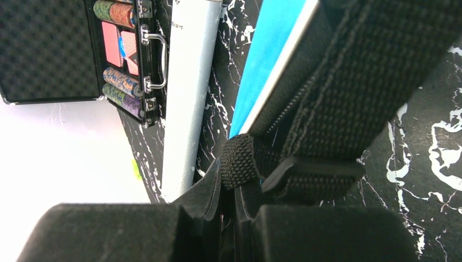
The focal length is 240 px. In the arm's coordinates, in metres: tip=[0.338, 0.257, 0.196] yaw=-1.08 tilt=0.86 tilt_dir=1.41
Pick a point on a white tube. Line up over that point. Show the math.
White tube: at (194, 13)
Going straight down, the gripper lands at: (336, 107)
Gap right in the picture ≈ -0.170 m
Gap up in the picture ≈ 0.103 m
Picture right, in the arm's axes = (cos(yaw), sin(yaw)) = (cos(-1.08), sin(-1.08)) = (0.471, -0.882)
Picture up, in the arm's axes = (-sin(yaw), cos(yaw)) = (0.882, 0.471)
Move = gap right × picture right + gap up × picture up = -0.170 × (0.471, -0.882) + 0.103 × (0.882, 0.471) = (0.011, 0.198) m
New position = tip + move = (0.338, 0.257) + (0.011, 0.198) = (0.349, 0.455) m
Length of the move = √(0.011² + 0.198²) = 0.198 m
Lined up before the move (within 0.02 m)? 0.198 ≥ 0.02, so no
